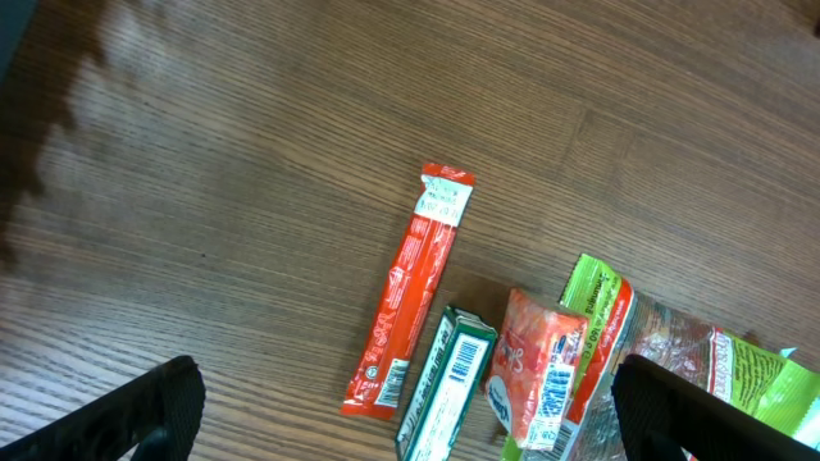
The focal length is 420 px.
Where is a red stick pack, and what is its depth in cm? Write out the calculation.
Pixel: (374, 389)
Edges: (366, 414), (451, 168)
Span in pixels = √((451 - 366)² + (414 - 168)²) = 260 px
Actual span ≈ 15.3 cm
Depth = focal length · actual span / span in pixels = 420 · 15.3 / 260 = 24.7 cm
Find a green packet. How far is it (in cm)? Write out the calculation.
Pixel: (459, 352)
Edges: (418, 380), (471, 400)
Span in pixels = √((471 - 418)² + (400 - 380)²) = 57 px
Actual span ≈ 3.2 cm
Depth = focal length · actual span / span in pixels = 420 · 3.2 / 57 = 23.6 cm
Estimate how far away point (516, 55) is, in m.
0.245
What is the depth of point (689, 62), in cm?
26.6
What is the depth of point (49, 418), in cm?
22.1
